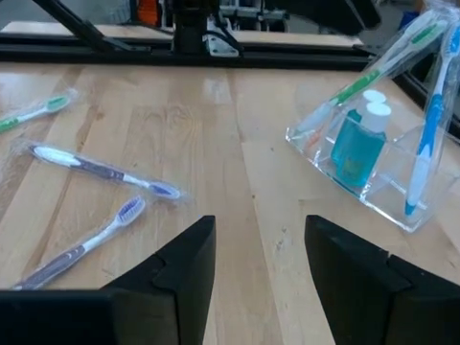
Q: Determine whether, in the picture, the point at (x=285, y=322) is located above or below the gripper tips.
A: below
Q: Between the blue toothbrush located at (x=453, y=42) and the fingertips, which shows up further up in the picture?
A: the blue toothbrush located at (x=453, y=42)
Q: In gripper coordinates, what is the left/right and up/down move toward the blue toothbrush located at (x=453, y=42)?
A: right by 189 mm, then up by 69 mm
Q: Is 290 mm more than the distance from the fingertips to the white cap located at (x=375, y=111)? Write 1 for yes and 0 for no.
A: 1
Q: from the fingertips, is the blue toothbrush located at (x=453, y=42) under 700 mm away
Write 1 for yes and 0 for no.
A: 1
